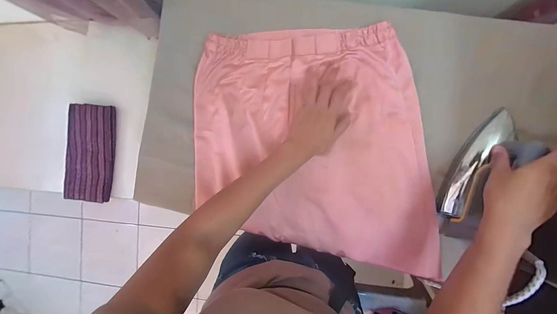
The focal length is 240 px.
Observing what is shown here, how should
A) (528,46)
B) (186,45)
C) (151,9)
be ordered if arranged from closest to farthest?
(528,46) → (151,9) → (186,45)

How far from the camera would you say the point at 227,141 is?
1.562 ft

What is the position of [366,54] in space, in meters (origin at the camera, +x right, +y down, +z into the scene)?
(0.159, -0.185, 0.437)

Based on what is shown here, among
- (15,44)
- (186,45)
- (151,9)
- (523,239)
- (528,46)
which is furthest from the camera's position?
(15,44)

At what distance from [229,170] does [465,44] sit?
0.478m

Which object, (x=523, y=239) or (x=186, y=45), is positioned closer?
(x=523, y=239)

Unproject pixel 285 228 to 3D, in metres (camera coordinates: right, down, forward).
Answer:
(0.014, 0.142, 0.478)

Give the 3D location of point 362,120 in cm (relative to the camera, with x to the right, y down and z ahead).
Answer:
(15.5, -6.7, 44.4)

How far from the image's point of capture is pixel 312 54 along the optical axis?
45.6 cm

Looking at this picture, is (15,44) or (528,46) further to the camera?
(15,44)

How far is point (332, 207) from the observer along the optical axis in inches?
17.85

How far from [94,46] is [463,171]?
114.4 cm

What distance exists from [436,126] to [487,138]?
0.262ft

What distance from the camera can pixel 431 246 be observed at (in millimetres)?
430

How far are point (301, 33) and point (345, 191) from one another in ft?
1.006

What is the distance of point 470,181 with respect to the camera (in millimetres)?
409

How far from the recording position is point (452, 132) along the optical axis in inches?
16.82

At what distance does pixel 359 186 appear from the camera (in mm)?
444

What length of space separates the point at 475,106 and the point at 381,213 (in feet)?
0.812

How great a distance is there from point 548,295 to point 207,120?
0.645 metres

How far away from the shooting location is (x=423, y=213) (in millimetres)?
432

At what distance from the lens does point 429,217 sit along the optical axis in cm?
43.0

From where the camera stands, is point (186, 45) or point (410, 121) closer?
point (410, 121)
